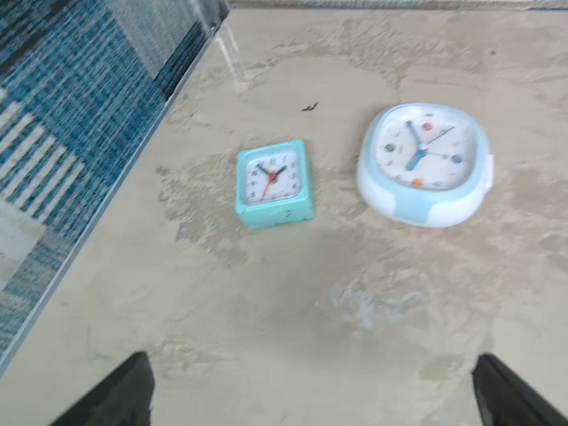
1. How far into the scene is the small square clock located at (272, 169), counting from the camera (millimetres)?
That's 265 mm.
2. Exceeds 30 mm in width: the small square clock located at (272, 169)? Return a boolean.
True
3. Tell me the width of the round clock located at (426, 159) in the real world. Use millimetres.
My estimate is 100 mm.
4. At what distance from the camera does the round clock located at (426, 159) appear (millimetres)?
About 245 mm.
